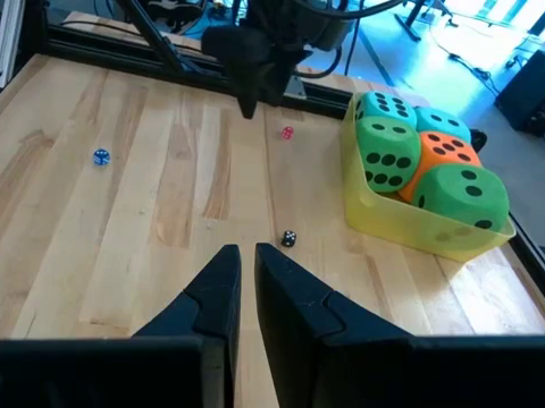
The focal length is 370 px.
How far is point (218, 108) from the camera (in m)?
0.588
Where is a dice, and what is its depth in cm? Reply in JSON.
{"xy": [437, 120], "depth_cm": 54.0}
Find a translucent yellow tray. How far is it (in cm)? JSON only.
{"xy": [382, 215], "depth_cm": 45.0}
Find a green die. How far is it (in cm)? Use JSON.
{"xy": [388, 141], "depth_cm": 46.5}
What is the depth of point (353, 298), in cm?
39.1
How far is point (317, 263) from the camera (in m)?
0.413
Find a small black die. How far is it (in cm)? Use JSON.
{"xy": [291, 237], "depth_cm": 41.7}
